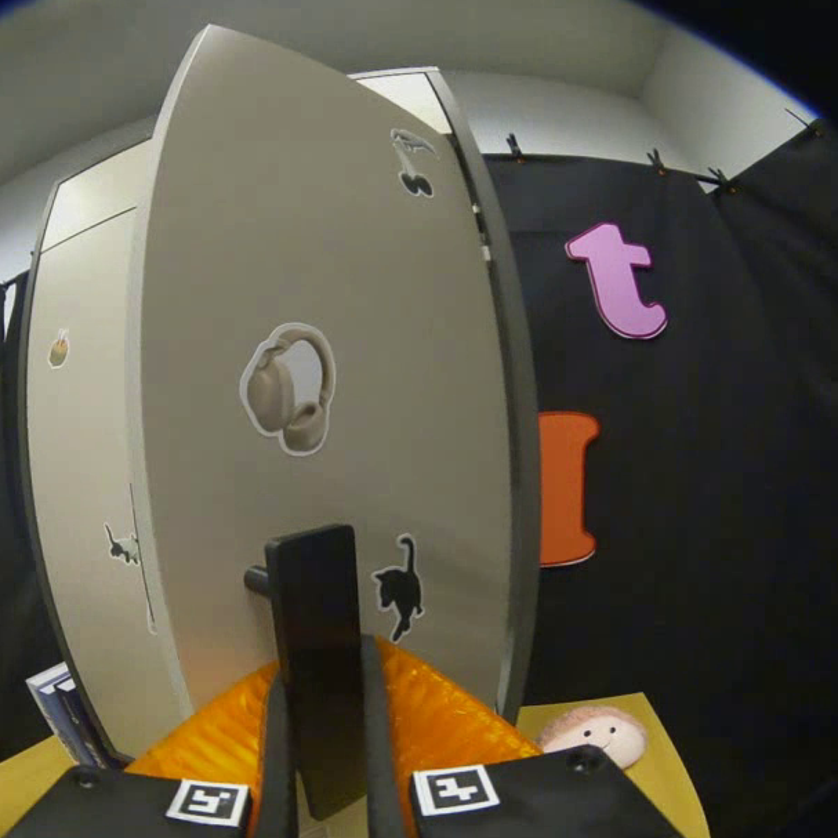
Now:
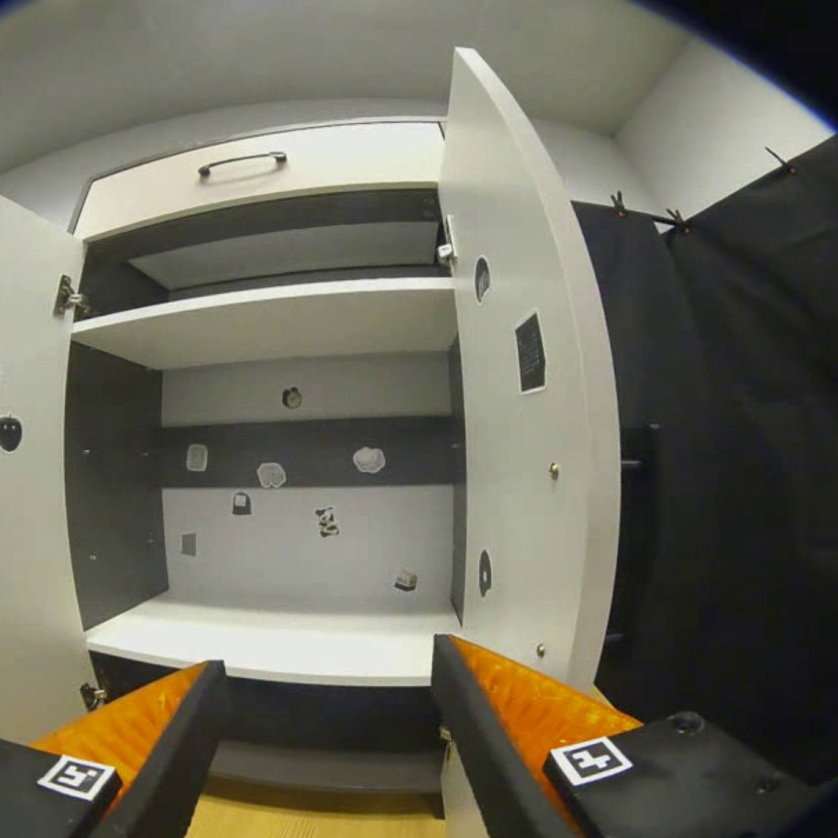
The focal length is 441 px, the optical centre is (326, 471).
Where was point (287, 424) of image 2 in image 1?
hidden
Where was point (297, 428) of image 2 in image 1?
hidden
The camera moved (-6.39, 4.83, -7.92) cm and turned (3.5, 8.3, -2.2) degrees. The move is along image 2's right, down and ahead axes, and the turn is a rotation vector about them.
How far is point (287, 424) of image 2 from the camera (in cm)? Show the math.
Same point in image 1: hidden, so can't triangulate
Depth ~ 71.1 cm
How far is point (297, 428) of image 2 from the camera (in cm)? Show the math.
Same point in image 1: hidden, so can't triangulate
Depth ~ 70.8 cm
